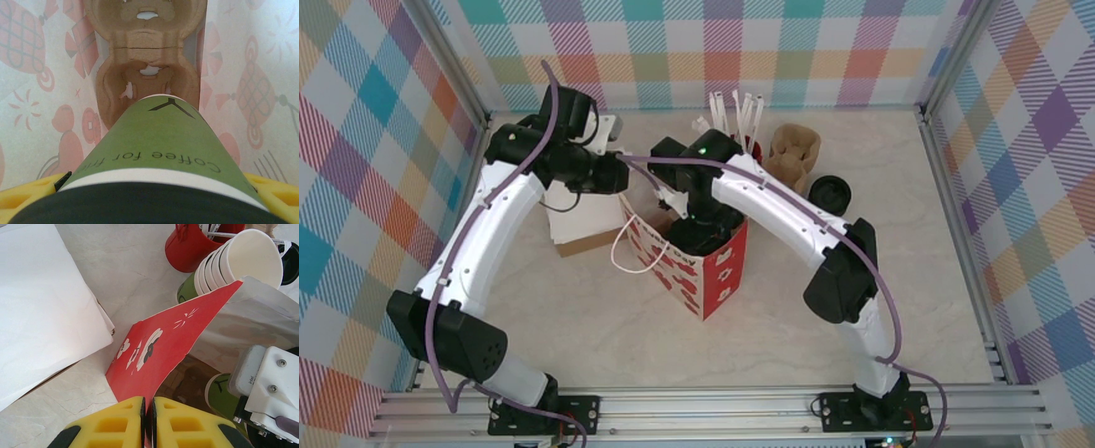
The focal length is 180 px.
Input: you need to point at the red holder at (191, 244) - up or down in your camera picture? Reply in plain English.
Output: To aim directly at the red holder at (191, 244), the end effector must shift, in its own camera frame, up.
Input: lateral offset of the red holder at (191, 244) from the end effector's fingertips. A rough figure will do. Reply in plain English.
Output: For the fingers to line up with the red holder at (191, 244), the hand should shift 7 centimeters to the right.
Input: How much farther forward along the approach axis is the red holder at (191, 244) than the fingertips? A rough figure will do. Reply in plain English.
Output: The approach-axis offset between the TCP and the red holder at (191, 244) is 27 centimeters.
